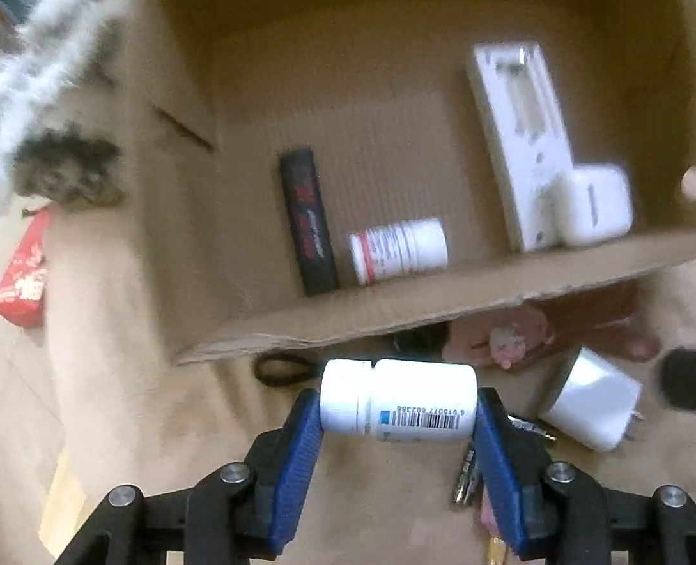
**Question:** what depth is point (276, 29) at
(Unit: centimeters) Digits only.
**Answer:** 20.5

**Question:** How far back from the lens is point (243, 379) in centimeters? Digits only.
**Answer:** 19.5

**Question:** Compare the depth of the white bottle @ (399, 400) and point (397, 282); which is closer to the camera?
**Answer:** white bottle @ (399, 400)

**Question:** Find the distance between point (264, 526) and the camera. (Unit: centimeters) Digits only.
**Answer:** 6.4

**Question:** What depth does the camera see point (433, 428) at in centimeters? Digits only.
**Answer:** 10.6

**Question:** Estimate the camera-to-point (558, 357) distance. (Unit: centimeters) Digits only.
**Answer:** 18.4

